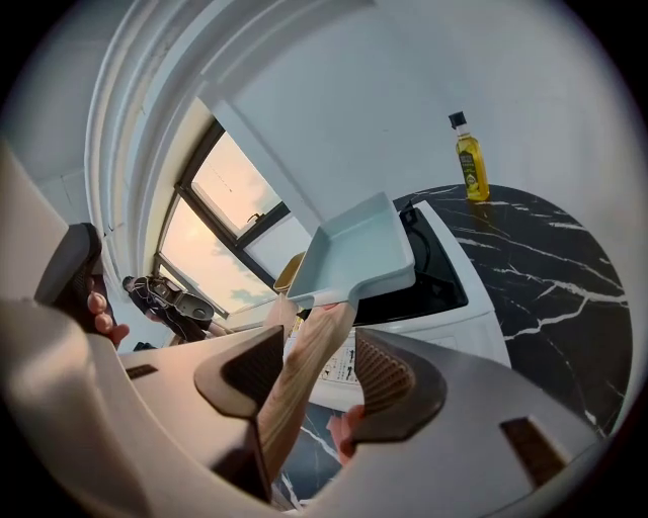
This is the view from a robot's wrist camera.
Judging from the image, how far is the surface at 330,170 from the surface at 195,191, in centimeters? A rough figure will do. Number only.
138

Compare the surface at 244,281 with the surface at 281,241: which one is closer to the camera?
surface at 281,241

Quick one: depth of the surface at 192,278, in centimeters? A rough figure will do. Number only.
211

distance from camera to the surface at 195,191, in centimeters? A rough figure will do. Number only.
120

camera-to-surface at 231,309 minus camera-to-surface at 330,170, in centimeters? A rough figure will do. Number only.
174

From this vantage point, how far off is the surface at 261,353, in centimeters? A rough figure will do. Number only.
7

